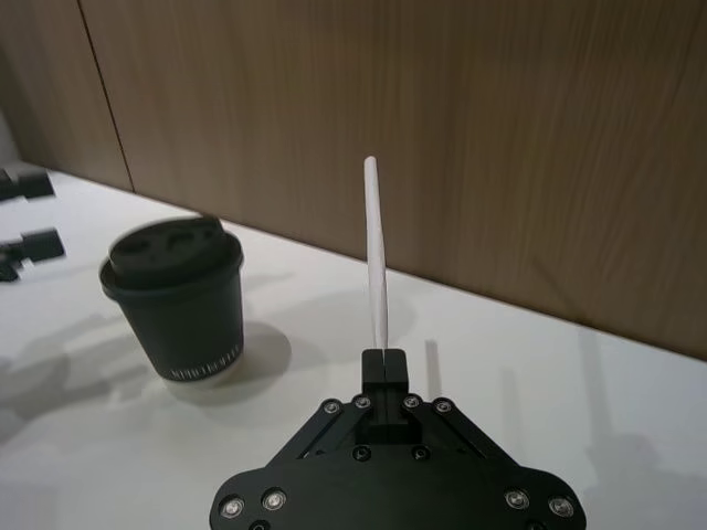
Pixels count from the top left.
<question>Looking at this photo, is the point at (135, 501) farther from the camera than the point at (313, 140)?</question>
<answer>No.</answer>
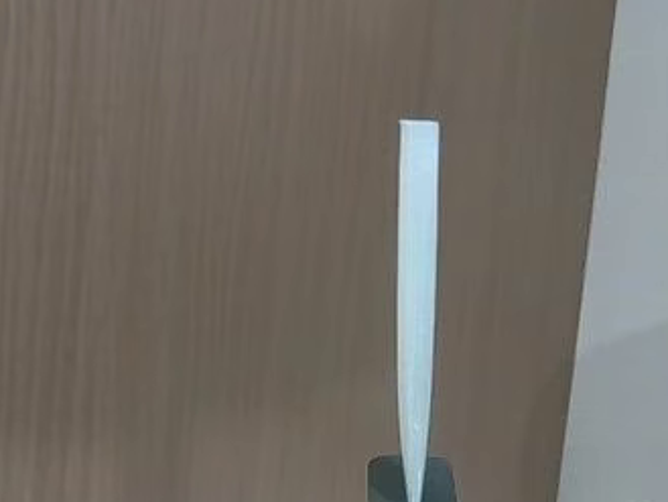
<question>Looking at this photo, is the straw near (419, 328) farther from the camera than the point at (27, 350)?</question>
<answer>No.</answer>
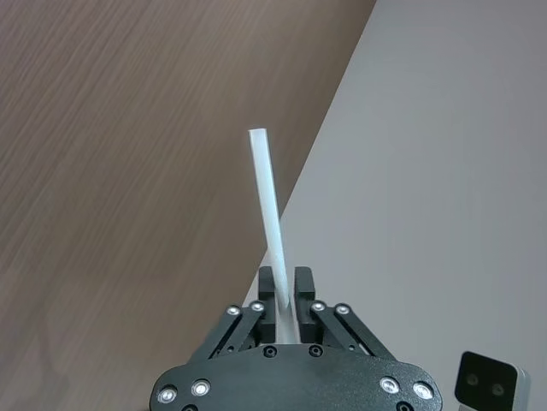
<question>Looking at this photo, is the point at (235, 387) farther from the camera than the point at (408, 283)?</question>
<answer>No.</answer>
